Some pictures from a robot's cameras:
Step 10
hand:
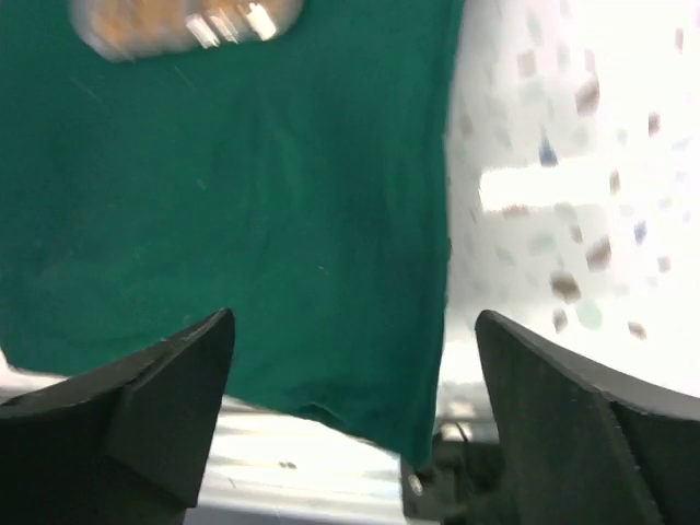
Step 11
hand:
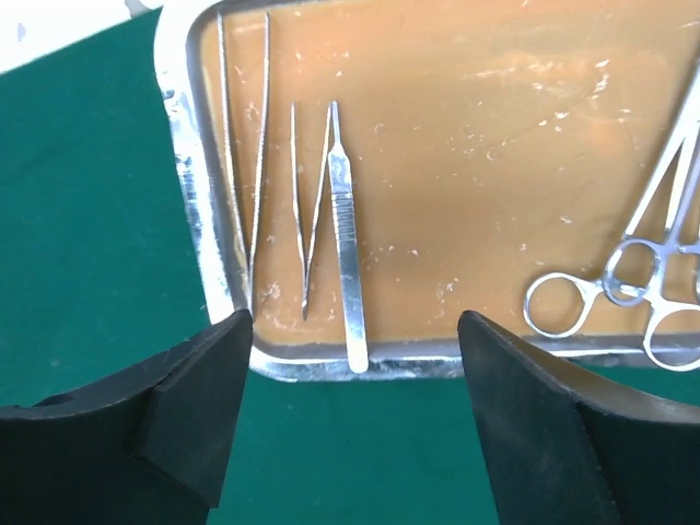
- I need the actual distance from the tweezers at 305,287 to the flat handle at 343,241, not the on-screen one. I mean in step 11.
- 32 mm.
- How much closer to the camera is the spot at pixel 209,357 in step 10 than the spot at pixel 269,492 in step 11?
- 132 mm.
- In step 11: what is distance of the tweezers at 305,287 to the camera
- 211 mm.
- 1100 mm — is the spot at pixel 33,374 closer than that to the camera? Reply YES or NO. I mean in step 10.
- YES.
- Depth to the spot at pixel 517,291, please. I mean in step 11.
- 199 mm.
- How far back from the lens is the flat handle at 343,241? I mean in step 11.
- 198 mm.
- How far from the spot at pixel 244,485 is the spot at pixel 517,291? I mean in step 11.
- 196 mm.
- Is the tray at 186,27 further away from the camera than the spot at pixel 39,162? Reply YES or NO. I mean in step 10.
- NO.
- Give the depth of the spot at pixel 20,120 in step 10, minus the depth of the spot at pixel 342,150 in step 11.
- 306 mm.
